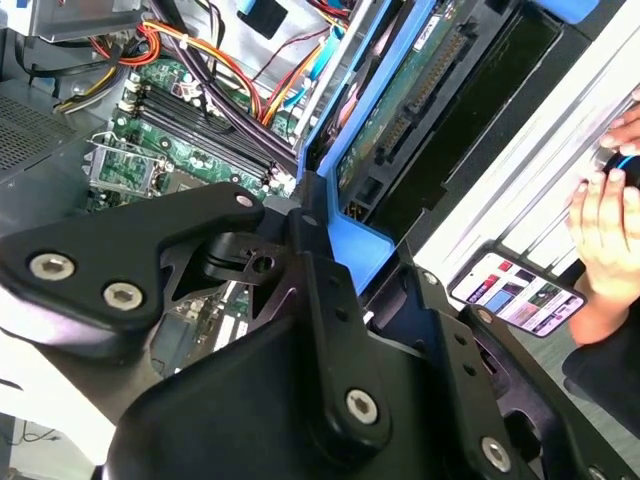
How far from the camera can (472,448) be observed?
67 millimetres

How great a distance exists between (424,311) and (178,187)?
1.156 feet

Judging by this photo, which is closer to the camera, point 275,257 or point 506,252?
point 275,257

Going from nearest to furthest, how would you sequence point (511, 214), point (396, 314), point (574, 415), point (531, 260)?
point (574, 415), point (396, 314), point (511, 214), point (531, 260)

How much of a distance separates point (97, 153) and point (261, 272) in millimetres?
331

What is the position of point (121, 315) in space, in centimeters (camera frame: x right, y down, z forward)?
(-3.2, 1.2, 6.3)

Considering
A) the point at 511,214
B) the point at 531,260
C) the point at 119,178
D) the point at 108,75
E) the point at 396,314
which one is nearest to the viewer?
the point at 396,314

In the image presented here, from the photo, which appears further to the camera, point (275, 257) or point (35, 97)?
point (35, 97)

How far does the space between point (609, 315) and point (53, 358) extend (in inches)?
24.68

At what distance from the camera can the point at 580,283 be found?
0.482m

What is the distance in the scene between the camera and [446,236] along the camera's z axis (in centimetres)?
45.1

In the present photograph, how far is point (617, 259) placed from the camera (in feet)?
1.292

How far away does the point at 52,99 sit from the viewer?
1.208ft

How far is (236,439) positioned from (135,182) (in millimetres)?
400

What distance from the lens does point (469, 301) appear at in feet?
1.580

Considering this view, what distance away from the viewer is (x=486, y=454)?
6.7cm

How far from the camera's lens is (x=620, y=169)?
1.207 feet

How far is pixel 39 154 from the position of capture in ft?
0.984

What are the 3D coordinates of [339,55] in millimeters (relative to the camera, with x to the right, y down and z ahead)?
(12, -103, 222)

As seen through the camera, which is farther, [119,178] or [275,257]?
[119,178]

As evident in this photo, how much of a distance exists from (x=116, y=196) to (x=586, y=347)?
2.261 ft

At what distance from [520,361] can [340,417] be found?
0.066 m

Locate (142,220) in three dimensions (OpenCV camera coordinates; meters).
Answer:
(-0.038, -0.004, 0.084)
